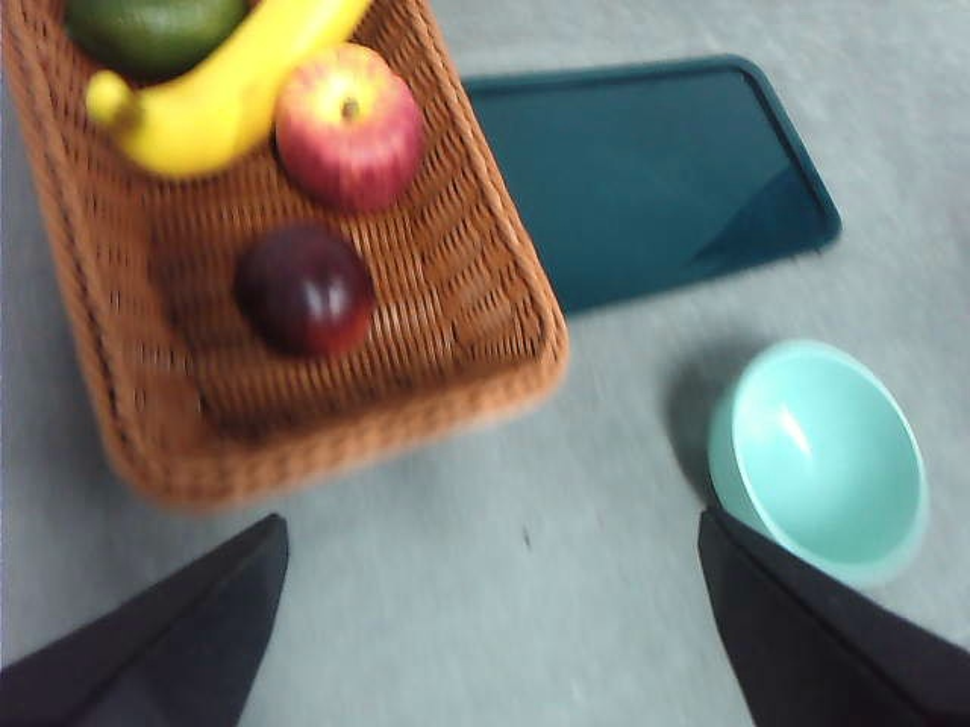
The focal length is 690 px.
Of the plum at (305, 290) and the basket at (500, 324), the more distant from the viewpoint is the basket.
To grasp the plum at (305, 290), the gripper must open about 5.4cm.
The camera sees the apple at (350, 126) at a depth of 31.3cm.
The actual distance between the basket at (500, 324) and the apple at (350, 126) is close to 11.5cm.
